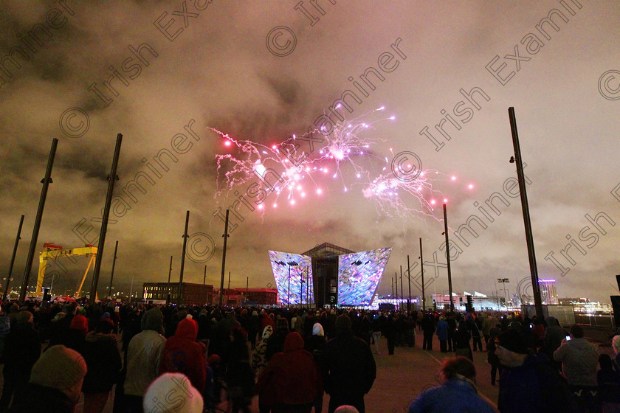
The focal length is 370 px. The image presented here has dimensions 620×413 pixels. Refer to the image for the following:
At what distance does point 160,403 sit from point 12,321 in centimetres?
758

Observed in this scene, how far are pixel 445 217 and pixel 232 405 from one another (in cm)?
2677

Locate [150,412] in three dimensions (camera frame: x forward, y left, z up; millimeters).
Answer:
(1859, 802, -1040)

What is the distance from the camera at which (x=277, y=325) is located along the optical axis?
612 centimetres

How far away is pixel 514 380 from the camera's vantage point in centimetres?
298

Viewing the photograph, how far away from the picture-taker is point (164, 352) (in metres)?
4.25

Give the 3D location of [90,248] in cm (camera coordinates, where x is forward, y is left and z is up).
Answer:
(5497, 3271, -621)

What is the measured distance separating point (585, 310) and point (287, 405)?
27.7 metres

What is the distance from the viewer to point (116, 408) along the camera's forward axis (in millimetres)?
4527

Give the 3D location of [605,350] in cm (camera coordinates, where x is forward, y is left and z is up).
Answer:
(1415, -1134, -553)

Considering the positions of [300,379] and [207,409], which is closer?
[300,379]

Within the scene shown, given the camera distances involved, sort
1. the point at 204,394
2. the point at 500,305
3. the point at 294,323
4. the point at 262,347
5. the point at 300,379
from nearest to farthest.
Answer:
1. the point at 300,379
2. the point at 204,394
3. the point at 262,347
4. the point at 294,323
5. the point at 500,305

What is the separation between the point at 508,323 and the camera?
1420cm

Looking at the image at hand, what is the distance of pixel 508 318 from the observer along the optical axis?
691 inches

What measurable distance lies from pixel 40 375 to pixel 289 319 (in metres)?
16.4

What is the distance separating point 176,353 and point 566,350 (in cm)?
521

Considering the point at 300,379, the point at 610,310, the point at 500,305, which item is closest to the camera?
the point at 300,379

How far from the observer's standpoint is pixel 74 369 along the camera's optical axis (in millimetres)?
2818

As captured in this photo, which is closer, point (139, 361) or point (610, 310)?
point (139, 361)

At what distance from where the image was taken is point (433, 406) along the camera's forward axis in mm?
2312

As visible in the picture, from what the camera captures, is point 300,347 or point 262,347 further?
point 262,347

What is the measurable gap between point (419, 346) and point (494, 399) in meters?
12.2

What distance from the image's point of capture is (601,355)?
16.9ft
